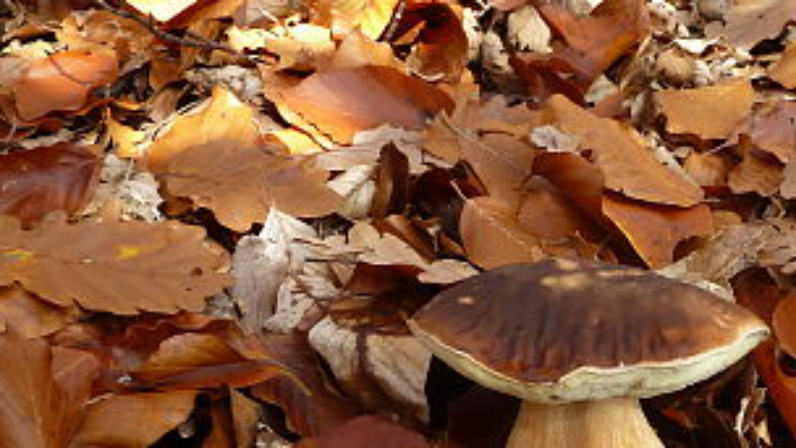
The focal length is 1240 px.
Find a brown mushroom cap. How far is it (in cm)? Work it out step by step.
Position in the image: (585, 331)
Opposite edges: (409, 326), (765, 336)
Apparent span = √((765 - 409)² + (336 - 326)²) = 356 px
Physical span ≈ 9.3 cm
Distance from the camera = focal length · physical span / apparent span = 1240 · 9.3 / 356 = 32.4 cm
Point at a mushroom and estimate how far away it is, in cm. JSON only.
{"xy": [590, 402], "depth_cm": 36.3}
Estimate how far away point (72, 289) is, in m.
0.38
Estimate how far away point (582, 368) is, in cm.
31.4
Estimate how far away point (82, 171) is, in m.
0.45
